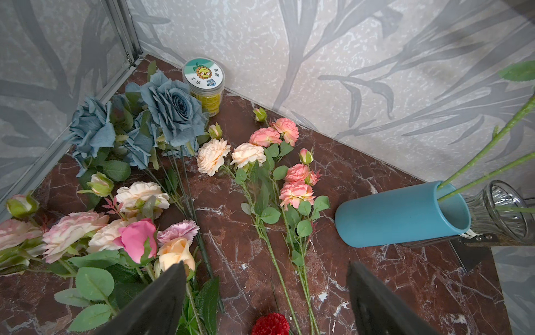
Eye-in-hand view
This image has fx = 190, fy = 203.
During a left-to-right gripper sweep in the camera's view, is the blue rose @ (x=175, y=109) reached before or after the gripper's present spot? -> before
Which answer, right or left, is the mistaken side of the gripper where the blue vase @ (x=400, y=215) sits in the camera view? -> left
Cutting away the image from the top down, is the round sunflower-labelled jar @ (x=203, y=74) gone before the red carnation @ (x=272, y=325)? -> yes
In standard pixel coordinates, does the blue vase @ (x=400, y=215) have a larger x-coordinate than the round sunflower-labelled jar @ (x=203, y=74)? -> yes
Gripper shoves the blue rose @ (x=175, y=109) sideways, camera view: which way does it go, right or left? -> left
